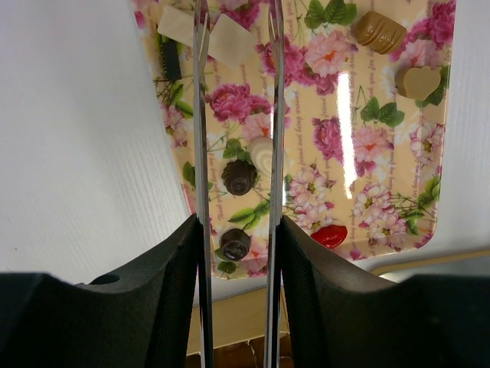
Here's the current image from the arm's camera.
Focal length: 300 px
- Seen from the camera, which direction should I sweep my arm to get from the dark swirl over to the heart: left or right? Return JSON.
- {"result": "right"}
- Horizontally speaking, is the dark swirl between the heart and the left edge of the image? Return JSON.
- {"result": "yes"}
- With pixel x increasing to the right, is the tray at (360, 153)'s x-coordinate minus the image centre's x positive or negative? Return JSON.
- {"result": "positive"}
